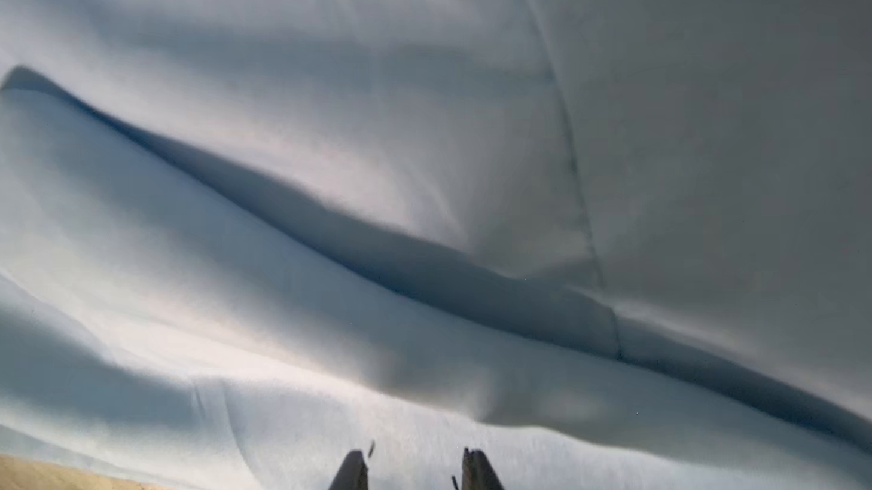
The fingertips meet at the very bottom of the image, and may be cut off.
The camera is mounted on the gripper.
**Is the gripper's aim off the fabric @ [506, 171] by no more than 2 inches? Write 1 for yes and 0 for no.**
0

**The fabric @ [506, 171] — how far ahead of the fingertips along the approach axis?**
2.4 centimetres

